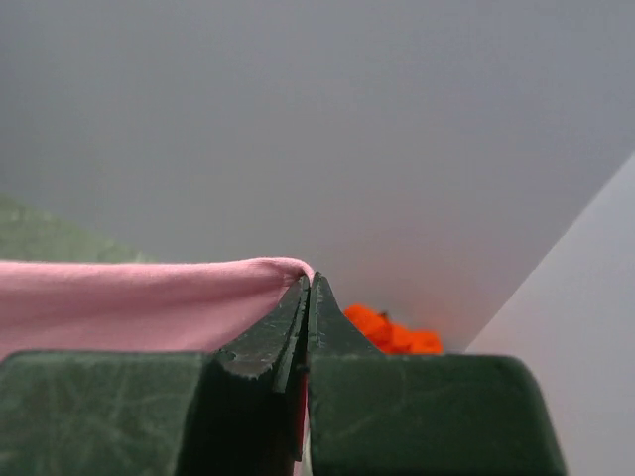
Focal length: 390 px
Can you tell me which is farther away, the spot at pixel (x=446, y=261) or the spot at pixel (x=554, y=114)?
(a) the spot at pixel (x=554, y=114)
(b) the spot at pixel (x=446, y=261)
b
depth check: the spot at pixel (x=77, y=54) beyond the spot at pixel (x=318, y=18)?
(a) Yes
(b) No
a
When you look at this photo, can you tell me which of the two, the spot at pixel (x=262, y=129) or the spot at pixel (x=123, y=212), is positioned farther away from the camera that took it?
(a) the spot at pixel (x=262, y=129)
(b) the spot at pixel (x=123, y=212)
b
